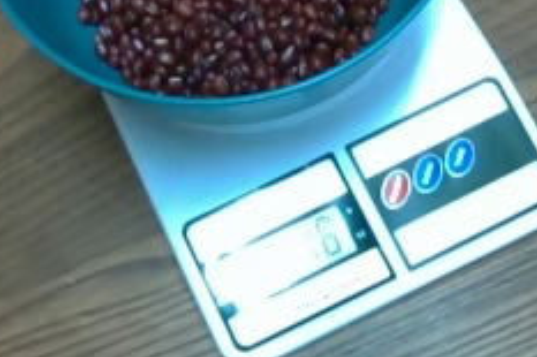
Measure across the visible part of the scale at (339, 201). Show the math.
Real size ≈ 15.1 cm
Opposite edges: (169, 238), (510, 79)
Apparent size = √((510 - 169)² + (238 - 79)²) = 376 px
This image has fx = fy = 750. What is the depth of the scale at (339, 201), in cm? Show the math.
Depth = focal length × real size / apparent size = 750 × 15.1 / 376 = 30.1 cm
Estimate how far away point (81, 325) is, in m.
0.31
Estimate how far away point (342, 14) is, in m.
0.28
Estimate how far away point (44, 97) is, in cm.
34.2
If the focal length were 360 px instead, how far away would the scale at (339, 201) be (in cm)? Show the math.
Depth = focal length × real size / apparent size = 360 × 15.1 / 376 = 14.5 cm
